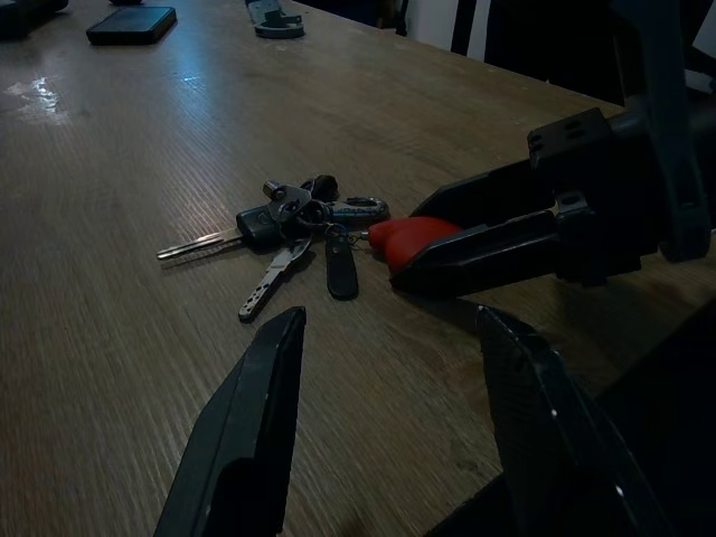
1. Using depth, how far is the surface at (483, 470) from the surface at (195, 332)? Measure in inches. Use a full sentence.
The direct distance between the surface at (483, 470) and the surface at (195, 332) works out to 5.1 inches.
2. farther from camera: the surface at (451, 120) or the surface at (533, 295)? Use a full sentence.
Of the two, the surface at (451, 120) and the surface at (533, 295), the farther is the surface at (451, 120).
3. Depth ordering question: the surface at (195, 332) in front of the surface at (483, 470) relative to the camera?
No.
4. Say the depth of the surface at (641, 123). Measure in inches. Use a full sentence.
The surface at (641, 123) has a depth from the camera of 5.9 inches.
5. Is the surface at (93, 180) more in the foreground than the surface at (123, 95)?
Yes.
